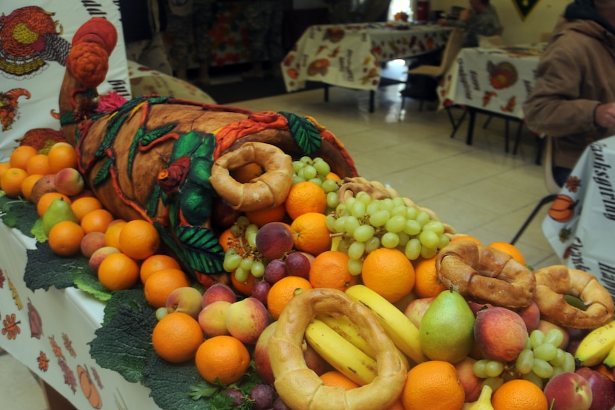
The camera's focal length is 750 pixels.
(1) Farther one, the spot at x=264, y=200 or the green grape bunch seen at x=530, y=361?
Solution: The spot at x=264, y=200 is further.
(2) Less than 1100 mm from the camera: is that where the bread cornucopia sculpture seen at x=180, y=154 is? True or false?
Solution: False
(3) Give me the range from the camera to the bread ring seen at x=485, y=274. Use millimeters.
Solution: Estimated at 1103 mm.
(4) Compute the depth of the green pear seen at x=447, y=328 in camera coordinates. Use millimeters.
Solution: About 990 mm.
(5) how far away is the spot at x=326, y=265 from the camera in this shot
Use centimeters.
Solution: Its depth is about 116.9 cm.
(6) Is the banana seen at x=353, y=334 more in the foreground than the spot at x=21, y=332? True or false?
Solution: True
